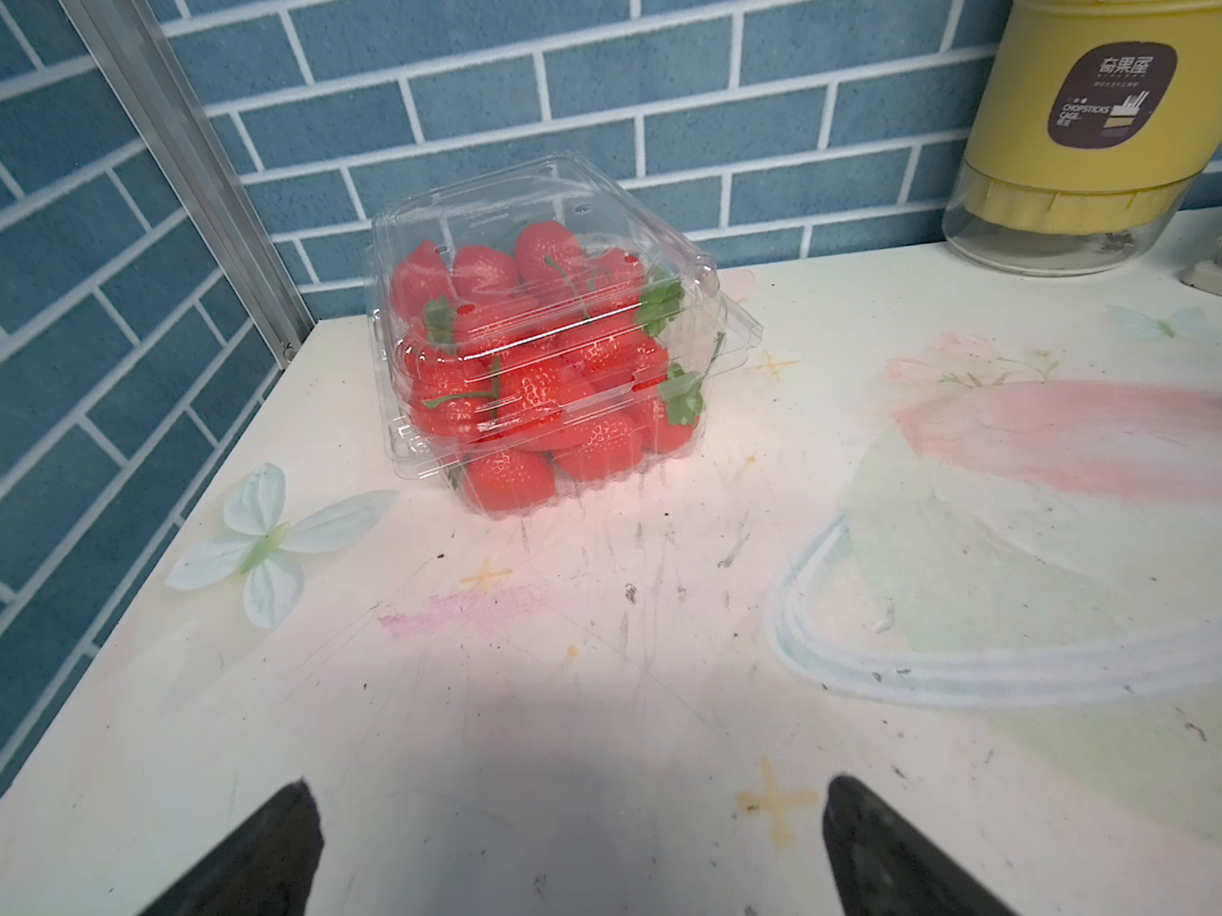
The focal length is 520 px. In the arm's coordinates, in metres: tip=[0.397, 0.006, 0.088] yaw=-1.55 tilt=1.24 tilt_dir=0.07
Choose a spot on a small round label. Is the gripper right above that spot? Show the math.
Small round label: at (1116, 84)
Going straight down, the gripper lands at: (604, 878)
Error right in the image ≈ 0.260 m
Error up in the image ≈ 0.267 m
Image right, in the arm's axes = (cos(yaw), sin(yaw)) = (cos(-1.55), sin(-1.55)) = (0.021, -1.000)
Image up, in the arm's axes = (-sin(yaw), cos(yaw)) = (1.000, 0.021)
Move = error right * image right + error up * image up = 0.260 * (0.021, -1.000) + 0.267 * (1.000, 0.021) = (0.272, -0.254) m
Target = tip + move = (0.397, 0.006) + (0.272, -0.254) = (0.669, -0.248) m
Distance to move = sqrt(0.272^2 + (-0.254)^2) = 0.372 m
Lined up (within 0.02 m)? 0.372 >= 0.02, so no
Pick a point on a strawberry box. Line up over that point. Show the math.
Strawberry box: at (558, 324)
Going straight down, the gripper lands at: (604, 878)
Error right in the image ≈ -0.006 m
Error up in the image ≈ 0.174 m
Image right, in the arm's axes = (cos(yaw), sin(yaw)) = (cos(-1.55), sin(-1.55)) = (0.021, -1.000)
Image up, in the arm's axes = (-sin(yaw), cos(yaw)) = (1.000, 0.021)
Move = error right * image right + error up * image up = -0.006 * (0.021, -1.000) + 0.174 * (1.000, 0.021) = (0.174, 0.010) m
Target = tip + move = (0.397, 0.006) + (0.174, 0.010) = (0.571, 0.016) m
Distance to move = sqrt(0.174^2 + 0.010^2) = 0.174 m
Already lined up (within 0.02 m)? 0.174 >= 0.02, so no
